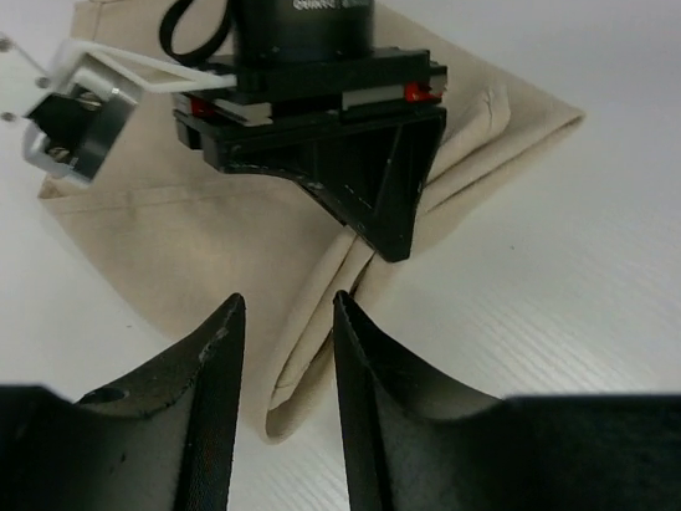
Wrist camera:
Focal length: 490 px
How much more must the gripper move forward for its fingers to be level with the cloth near column 182, row 234? (Unit: cm) Round it.
about 11cm

Which way is the cloth near column 182, row 234, left or right of the gripper jaws?
left

